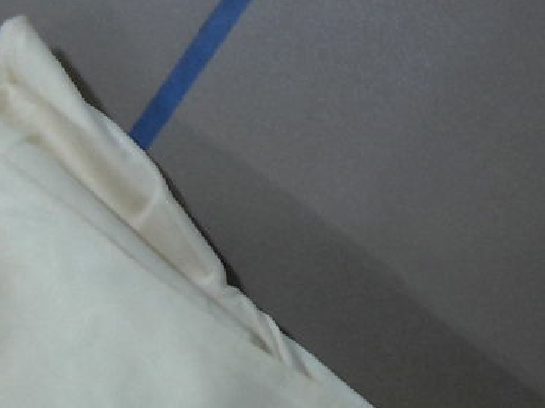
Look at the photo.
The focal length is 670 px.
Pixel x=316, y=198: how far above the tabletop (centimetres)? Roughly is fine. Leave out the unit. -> 0
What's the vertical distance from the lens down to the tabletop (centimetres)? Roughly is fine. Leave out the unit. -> 21
